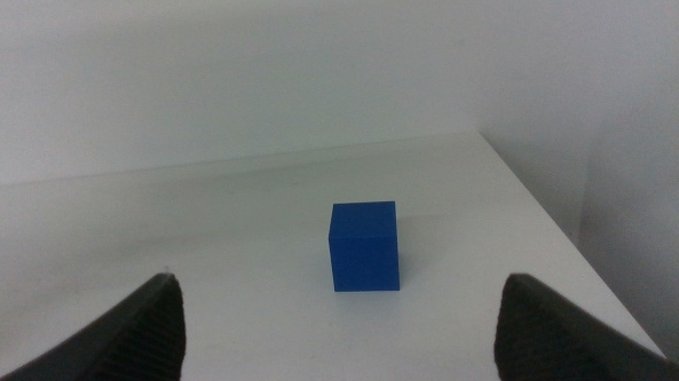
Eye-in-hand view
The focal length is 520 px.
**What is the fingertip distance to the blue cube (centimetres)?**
25.5

